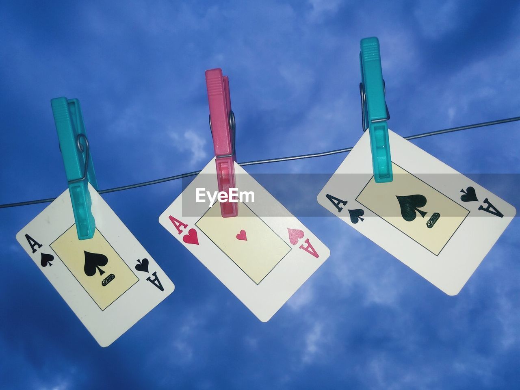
length the playing card at (419, 211) please
Report lengths in centimeters. No need to be exact. Write numbers in words. Answer: Nine centimetres
length the teal clothespin at (375, 109) please
Report lengths in centimeters. No need to be exact. Write numbers in words. Answer: Seven centimetres
length the pink clothespin at (222, 135) please
Report lengths in centimeters. No need to be exact. Write numbers in words. Answer: Eight centimetres
Do you know how wide the pink clothespin at (222, 135) is (centimeters)? No need to be exact. Write numbers in words. Answer: One centimetre
What width must the gripper clear to close on the playing card at (419, 211) (centimeters)? No need to be exact. Write numbers in words. Answer: Five centimetres
narrower than 3 centimetres, the teal clothespin at (375, 109)? (yes/no) Answer: Yes
